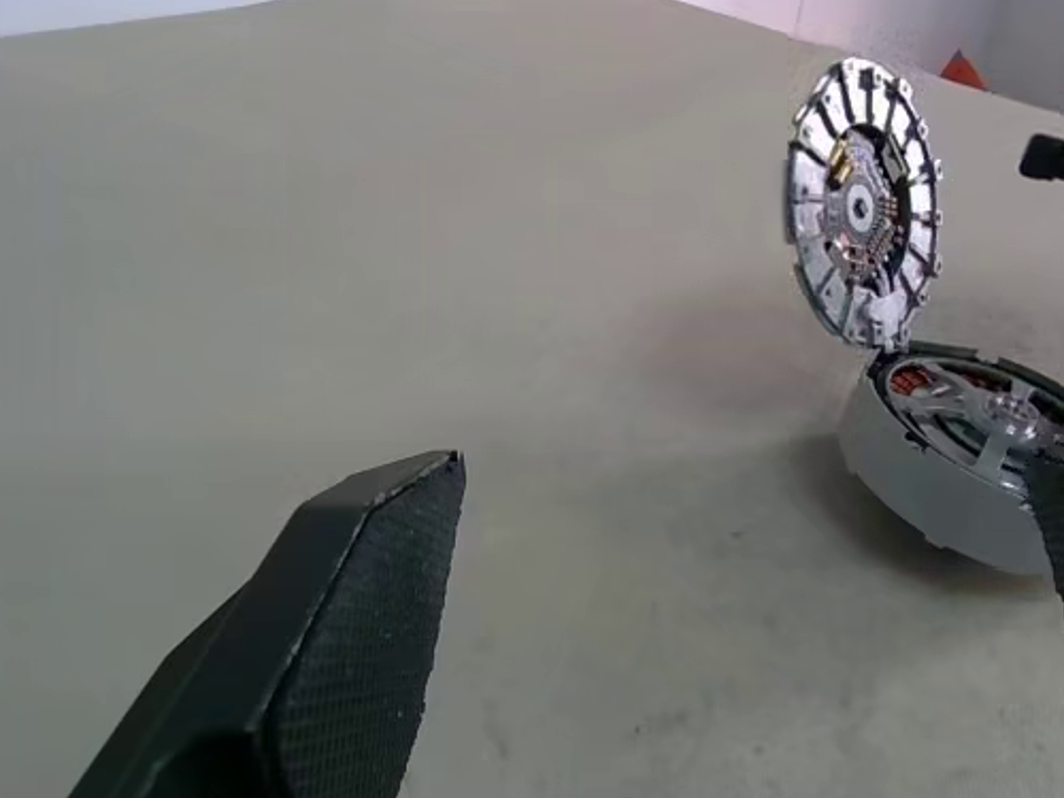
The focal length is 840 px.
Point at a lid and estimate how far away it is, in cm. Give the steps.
Location: (860, 211)
Edge pixels: (863, 60), (863, 345)
Apparent size = 345 − 60 = 285 px
Physical size ≈ 8.3 cm
Depth = focal length × physical size / apparent size = 840 × 8.3 / 285 = 24.5 cm
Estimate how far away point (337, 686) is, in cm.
6.6
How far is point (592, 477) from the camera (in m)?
0.262
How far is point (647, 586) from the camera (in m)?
0.233
